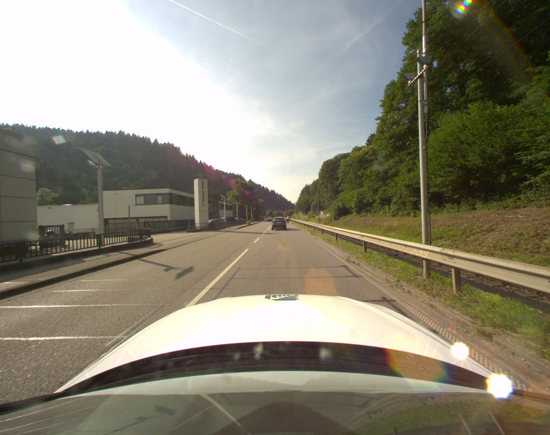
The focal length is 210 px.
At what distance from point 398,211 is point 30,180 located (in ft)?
107

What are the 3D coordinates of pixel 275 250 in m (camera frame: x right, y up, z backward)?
(-0.13, -1.53, -9.39)

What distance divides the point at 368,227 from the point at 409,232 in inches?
347

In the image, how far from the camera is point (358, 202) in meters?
32.8

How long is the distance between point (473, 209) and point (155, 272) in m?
20.2

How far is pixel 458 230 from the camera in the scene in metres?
13.5

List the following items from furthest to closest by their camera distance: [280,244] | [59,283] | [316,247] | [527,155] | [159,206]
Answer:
1. [159,206]
2. [527,155]
3. [280,244]
4. [316,247]
5. [59,283]

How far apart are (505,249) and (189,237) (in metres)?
19.1

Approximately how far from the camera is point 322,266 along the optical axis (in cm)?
631

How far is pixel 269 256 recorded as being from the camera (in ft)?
26.1

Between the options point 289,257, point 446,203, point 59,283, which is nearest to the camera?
point 59,283

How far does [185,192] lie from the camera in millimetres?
35218

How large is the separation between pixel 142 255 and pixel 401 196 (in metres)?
25.7

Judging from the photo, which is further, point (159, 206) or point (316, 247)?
point (159, 206)

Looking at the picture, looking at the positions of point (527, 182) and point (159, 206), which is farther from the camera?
point (159, 206)

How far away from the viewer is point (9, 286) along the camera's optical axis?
442 centimetres

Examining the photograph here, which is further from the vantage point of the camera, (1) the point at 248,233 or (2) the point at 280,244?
(1) the point at 248,233

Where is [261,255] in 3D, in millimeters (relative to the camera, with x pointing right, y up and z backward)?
(-698, -1522, -8189)

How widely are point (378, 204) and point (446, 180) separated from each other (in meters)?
14.9

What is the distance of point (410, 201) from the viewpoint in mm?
20374

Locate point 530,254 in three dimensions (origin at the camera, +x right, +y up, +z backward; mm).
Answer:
(10798, -1633, -8844)

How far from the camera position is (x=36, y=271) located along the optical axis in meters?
5.78

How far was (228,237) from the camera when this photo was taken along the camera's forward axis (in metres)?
15.7
